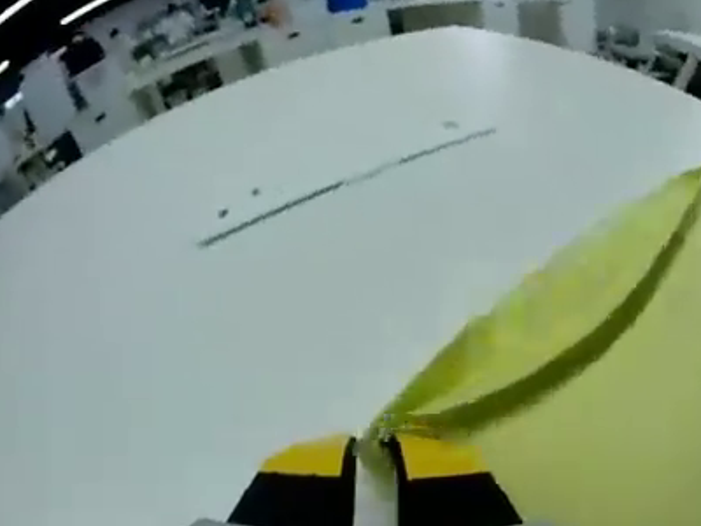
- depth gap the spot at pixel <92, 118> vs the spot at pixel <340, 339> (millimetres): 1407
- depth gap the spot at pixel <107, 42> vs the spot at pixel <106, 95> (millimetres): 2443
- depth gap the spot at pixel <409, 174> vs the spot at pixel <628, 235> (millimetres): 103
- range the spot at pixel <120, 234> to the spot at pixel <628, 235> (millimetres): 439
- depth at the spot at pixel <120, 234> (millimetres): 333
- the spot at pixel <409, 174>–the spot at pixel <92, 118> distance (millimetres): 2117
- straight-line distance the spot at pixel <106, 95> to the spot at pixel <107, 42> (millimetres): 4190
